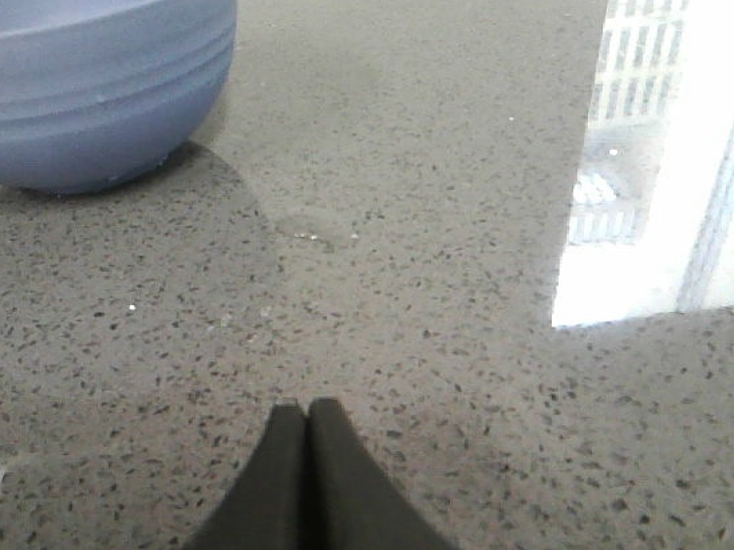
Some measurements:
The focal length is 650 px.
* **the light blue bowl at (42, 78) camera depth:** 199 mm
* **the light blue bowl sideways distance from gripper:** 80 mm left
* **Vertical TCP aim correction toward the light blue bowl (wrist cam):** Up
